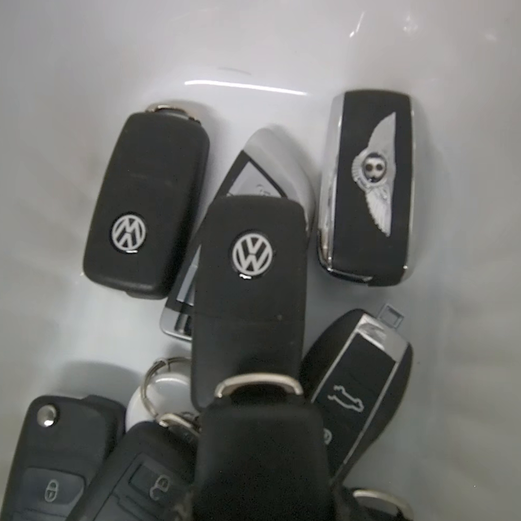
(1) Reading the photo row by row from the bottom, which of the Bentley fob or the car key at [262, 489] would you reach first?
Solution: the car key
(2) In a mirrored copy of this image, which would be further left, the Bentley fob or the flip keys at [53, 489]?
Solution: the Bentley fob
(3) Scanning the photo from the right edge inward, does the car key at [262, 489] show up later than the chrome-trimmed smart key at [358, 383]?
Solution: yes
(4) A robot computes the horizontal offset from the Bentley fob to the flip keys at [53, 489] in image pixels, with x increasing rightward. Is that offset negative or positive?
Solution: negative
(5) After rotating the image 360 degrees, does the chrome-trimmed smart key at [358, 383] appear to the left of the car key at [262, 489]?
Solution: no
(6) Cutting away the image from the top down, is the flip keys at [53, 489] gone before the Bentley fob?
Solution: no
